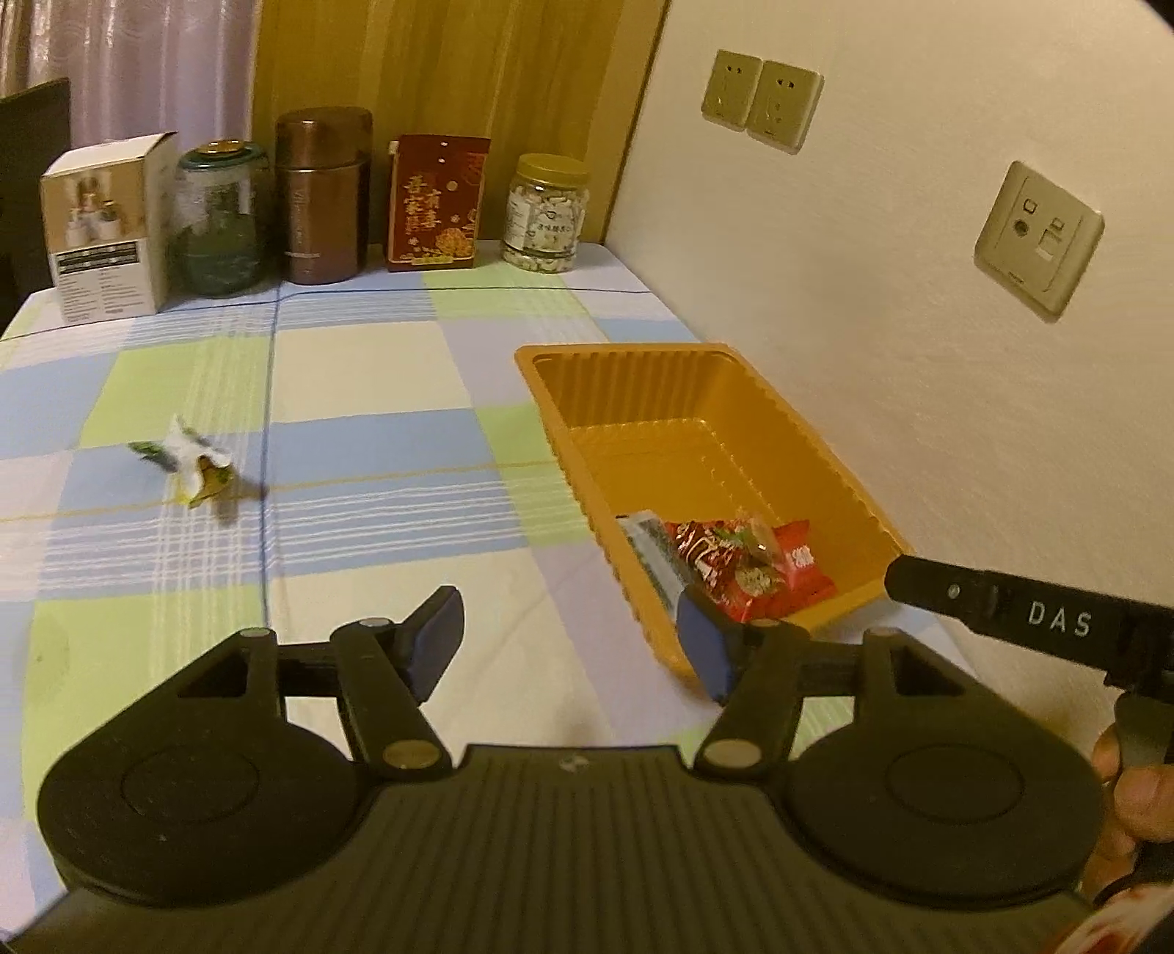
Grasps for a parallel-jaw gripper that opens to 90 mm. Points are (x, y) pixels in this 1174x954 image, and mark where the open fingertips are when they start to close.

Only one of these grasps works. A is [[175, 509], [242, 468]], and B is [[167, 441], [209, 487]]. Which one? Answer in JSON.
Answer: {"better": "A", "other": "finger_hits_object"}

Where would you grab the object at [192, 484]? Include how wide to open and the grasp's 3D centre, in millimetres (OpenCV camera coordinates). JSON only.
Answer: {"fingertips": [[160, 481], [213, 447]], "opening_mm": 50, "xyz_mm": [-275, 0, 326]}

